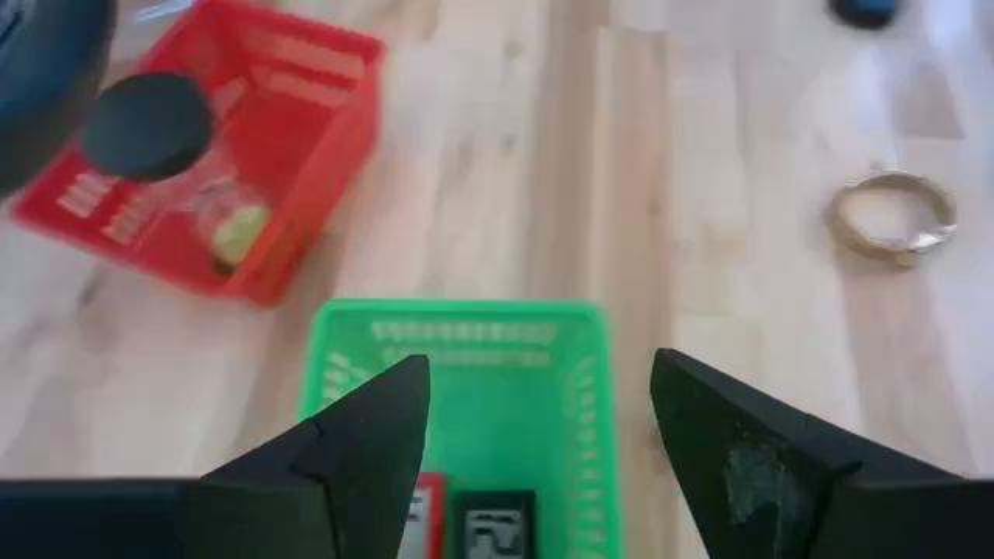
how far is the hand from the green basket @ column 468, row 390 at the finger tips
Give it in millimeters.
Distance is 134 mm.
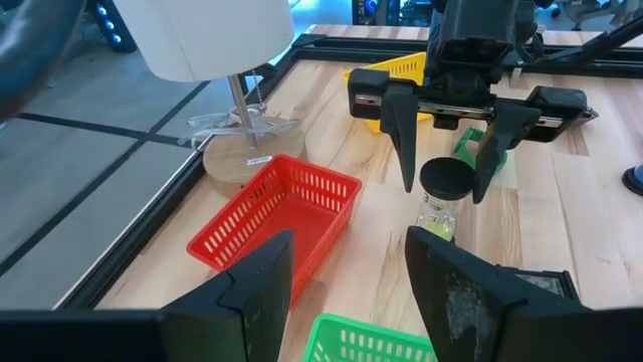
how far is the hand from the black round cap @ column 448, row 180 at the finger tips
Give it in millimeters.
Distance is 188 mm.
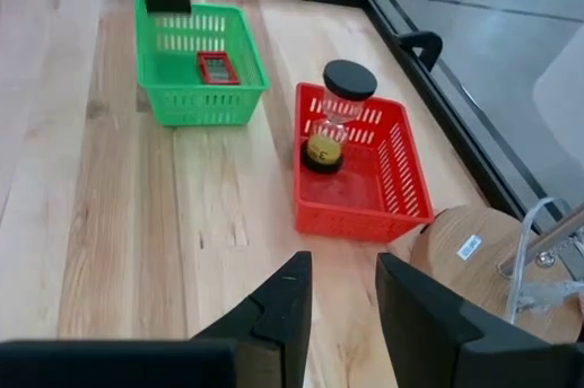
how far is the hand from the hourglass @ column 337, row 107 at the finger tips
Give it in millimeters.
Distance is 235 mm.
